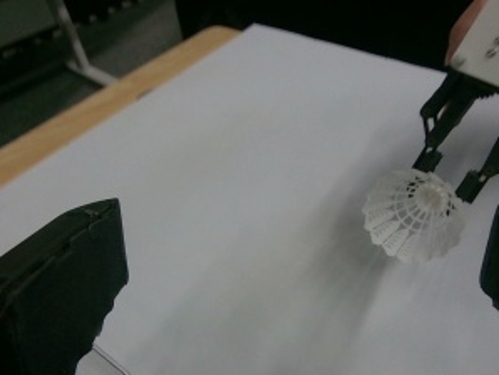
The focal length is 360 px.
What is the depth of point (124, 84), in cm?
56.9
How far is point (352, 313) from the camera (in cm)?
29.5
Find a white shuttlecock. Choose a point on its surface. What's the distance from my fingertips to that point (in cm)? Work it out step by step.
Where the fingertips would meet: pixel (302, 207), depth ≈ 11.2 cm
White shuttlecock: pixel (414, 205), depth ≈ 27.3 cm
Forward = object depth − fingertip depth = 27.3 − 11.2 = 16.1 cm
Right of the fingertips ≈ 9.9 cm
Down from the fingertips ≈ 0.1 cm
Total distance = √(forward² + right² + down²) = √(16.1² + 9.9² + 0.1²) = 18.9 cm
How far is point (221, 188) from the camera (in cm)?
39.1
